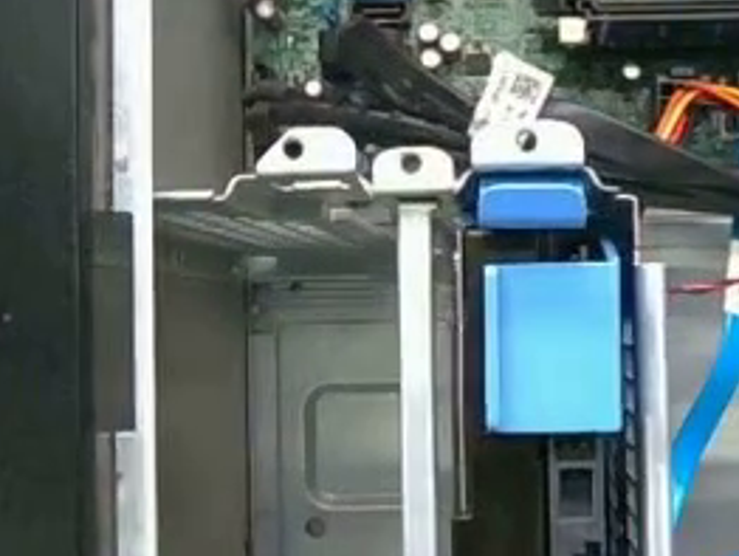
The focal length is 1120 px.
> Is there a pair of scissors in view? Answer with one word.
No
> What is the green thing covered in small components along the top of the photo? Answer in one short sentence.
It is a circuit board.
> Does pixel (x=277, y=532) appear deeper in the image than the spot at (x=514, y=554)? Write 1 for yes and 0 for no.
1
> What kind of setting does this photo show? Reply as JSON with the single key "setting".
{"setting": "inside of a computer case"}
